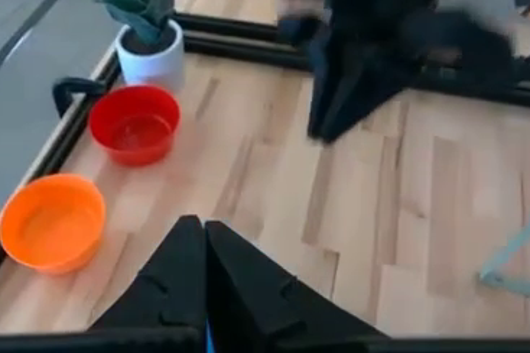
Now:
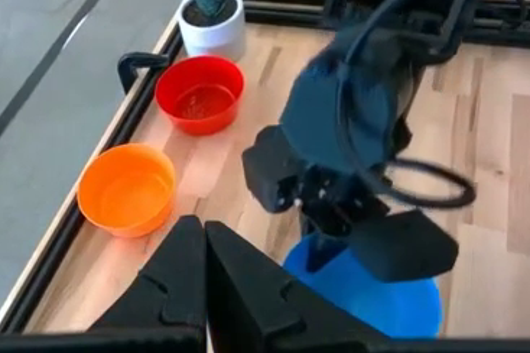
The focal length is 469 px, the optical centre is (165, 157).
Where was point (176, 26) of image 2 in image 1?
[115, 53]
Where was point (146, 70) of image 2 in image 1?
[82, 96]
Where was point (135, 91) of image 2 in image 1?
[68, 118]
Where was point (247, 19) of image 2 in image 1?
[187, 49]
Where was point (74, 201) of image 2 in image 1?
out of view
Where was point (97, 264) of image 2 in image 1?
[18, 302]
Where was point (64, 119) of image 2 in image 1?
[2, 135]
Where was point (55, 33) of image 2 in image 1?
out of view
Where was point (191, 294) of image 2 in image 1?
on the gripper
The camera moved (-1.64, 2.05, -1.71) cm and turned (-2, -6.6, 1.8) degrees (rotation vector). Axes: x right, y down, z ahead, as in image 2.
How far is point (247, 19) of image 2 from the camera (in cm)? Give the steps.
Same point in image 1: (187, 49)
Lens distortion: small
Corrected for the turn = (187, 49) rotated by (2, 6.6, -1.8) degrees = (238, 29)
Shift in y = 29 − 19 = 10 px
Pixels from centre = 29 − 157 = -128 px
Depth = (focal length × move down − pixels from centre × move ahead) / shift = (469 × 2.05 − (-128) × (-1.71)) / 10 = (961.45 − 218.88) / 10 = 742.57 / 10 = 74.3 cm
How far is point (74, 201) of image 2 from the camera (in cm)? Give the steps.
Same point in image 1: out of view, so can't triangulate
Estimated depth ≈ 59.2 cm
